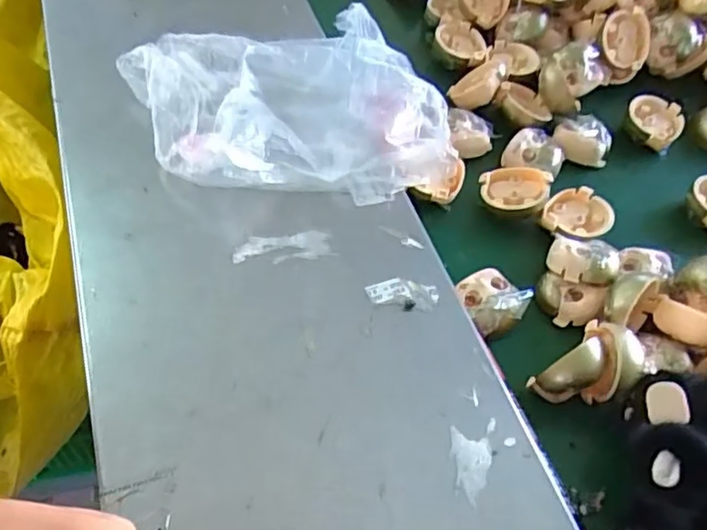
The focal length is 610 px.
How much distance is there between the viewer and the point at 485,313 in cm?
42.1

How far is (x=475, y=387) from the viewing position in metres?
0.363

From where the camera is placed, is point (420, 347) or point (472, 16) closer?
point (420, 347)

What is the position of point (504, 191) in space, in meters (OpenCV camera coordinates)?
(0.115, -0.055, 0.495)

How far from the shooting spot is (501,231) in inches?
19.67

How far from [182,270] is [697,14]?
515 mm

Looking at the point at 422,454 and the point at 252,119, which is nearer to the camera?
the point at 422,454

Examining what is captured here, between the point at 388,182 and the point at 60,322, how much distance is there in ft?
1.014

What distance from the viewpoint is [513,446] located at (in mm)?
346

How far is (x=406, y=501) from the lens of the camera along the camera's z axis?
1.040 feet

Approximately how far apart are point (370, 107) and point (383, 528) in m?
0.304

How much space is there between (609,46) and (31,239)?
0.628 meters

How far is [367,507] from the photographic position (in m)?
0.312

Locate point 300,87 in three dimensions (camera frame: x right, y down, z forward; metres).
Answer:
(-0.044, -0.139, 0.496)

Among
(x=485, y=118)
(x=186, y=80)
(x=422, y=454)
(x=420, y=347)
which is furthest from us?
(x=485, y=118)

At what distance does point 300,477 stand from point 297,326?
0.309 feet

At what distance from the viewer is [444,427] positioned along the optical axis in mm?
346

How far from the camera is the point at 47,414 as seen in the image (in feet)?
1.797

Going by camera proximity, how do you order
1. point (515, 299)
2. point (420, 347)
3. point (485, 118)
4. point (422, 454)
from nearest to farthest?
point (422, 454) → point (420, 347) → point (515, 299) → point (485, 118)

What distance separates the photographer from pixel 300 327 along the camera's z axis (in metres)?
0.370

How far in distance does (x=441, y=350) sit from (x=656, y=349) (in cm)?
14.5

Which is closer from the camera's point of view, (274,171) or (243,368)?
(243,368)

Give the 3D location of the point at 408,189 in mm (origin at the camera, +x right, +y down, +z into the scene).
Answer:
(38, -54, 459)
